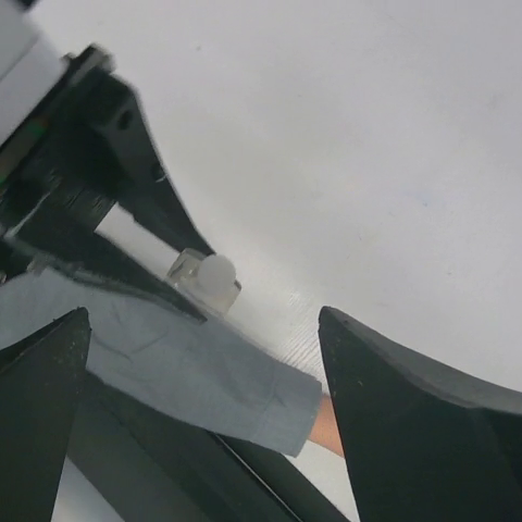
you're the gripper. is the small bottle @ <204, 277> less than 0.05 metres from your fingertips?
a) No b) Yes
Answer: b) Yes
